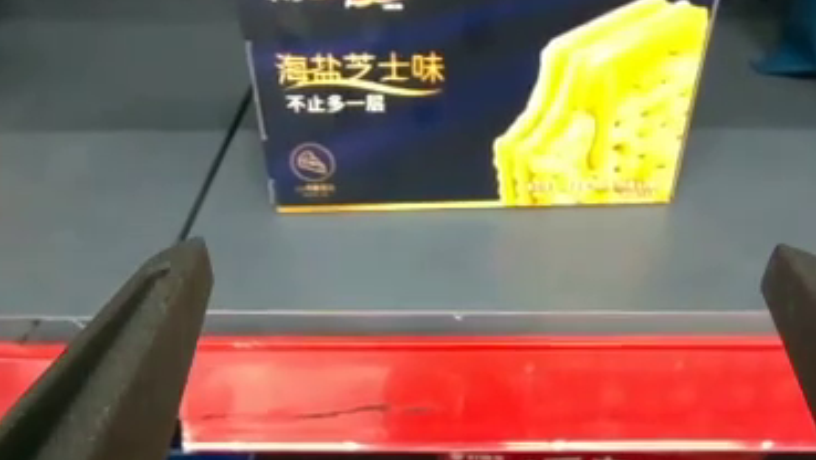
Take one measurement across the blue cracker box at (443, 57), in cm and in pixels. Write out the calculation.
Real span ≈ 16.6 cm
Endpoints: (251, 62), (704, 52)
Span in the image = sqrt((704 - 251)^2 + (62 - 52)^2) = 453 px
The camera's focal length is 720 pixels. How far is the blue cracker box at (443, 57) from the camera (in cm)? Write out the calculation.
Distance from the camera = focal length * real span / span in the image = 720 * 16.6 / 453 = 26.4 cm
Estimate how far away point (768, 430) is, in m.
0.259
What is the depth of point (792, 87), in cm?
38.8
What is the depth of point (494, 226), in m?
0.294
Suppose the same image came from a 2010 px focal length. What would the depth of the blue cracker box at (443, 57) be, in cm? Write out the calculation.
Distance from the camera = focal length * real span / span in the image = 2010 * 16.6 / 453 = 73.7 cm
